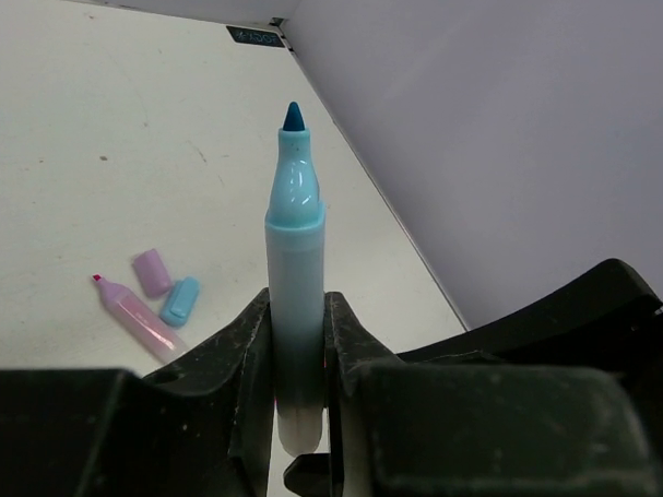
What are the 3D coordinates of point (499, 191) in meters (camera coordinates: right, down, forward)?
(0.244, -0.082, 0.630)

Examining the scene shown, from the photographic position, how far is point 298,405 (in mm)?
126

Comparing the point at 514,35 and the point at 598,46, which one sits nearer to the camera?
the point at 598,46

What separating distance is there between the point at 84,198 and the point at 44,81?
13.9 cm

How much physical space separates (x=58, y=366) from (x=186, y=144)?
0.278 metres

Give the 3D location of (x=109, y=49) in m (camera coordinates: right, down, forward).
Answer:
(-0.259, -0.232, 0.490)

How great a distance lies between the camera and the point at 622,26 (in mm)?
501

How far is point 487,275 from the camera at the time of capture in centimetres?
67.4

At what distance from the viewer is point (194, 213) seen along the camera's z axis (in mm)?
457

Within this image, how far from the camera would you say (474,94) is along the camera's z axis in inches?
24.33

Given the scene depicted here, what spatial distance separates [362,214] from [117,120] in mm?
342

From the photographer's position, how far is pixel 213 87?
1.862ft

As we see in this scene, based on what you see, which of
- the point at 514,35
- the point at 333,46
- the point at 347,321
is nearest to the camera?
the point at 347,321

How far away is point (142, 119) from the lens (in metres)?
0.473

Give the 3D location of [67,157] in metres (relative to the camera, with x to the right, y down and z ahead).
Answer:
(-0.251, -0.086, 0.397)

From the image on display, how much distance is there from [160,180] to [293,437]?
38.4cm

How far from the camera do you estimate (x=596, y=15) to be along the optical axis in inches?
20.15

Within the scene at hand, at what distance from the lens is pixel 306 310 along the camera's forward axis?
111 mm

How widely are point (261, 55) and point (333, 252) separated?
0.348 metres

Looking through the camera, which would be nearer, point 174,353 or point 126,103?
point 174,353

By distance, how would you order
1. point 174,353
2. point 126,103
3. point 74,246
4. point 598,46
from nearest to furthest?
point 174,353
point 74,246
point 126,103
point 598,46

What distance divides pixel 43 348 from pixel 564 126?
0.620 metres

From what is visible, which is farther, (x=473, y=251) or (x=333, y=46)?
(x=333, y=46)
